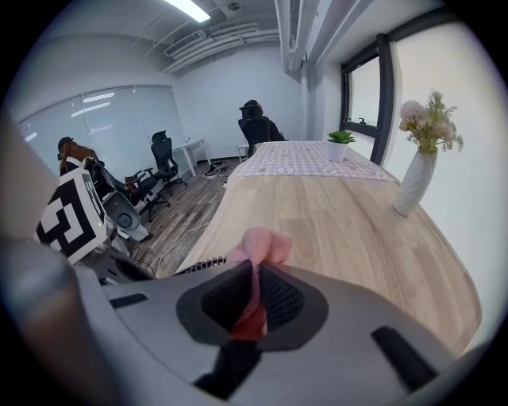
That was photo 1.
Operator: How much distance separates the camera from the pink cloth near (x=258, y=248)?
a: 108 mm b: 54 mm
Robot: a
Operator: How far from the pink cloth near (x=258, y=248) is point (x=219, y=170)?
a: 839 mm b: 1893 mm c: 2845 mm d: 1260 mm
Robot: c
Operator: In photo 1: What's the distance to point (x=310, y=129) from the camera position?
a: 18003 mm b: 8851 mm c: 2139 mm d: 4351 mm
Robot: c
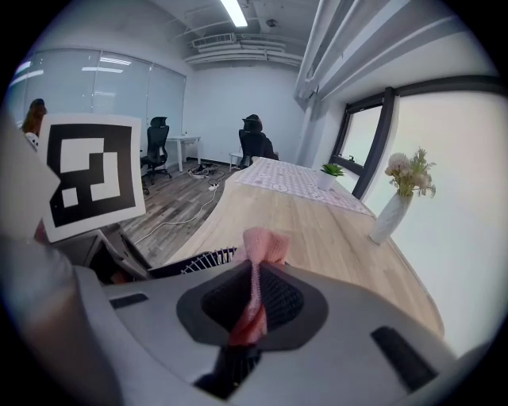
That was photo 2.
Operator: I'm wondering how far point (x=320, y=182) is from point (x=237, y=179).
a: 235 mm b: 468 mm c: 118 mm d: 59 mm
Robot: b
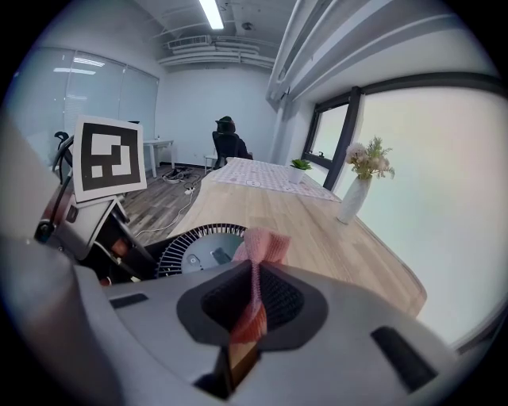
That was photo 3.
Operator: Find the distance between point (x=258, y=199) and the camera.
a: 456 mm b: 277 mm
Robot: a
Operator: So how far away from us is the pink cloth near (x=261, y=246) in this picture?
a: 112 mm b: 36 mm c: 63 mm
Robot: a
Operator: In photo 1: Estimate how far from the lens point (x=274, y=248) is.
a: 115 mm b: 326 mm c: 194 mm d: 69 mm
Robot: a
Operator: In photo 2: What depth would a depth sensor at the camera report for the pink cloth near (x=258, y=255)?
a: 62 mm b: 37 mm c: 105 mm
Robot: c
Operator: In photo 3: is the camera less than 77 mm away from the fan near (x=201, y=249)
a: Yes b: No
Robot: b
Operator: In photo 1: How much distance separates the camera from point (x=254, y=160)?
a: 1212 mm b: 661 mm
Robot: b
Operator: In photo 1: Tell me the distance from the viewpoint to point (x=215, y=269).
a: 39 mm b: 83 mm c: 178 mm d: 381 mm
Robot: b
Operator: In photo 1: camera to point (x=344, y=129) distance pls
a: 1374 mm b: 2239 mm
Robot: a
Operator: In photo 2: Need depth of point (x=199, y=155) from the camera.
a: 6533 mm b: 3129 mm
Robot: b
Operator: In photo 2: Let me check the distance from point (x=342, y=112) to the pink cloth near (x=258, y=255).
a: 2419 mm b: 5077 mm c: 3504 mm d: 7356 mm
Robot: a
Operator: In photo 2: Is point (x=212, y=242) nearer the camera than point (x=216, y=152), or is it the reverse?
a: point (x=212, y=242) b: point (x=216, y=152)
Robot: a
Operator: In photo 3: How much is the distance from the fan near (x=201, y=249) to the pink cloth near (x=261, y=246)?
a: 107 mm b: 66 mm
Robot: b
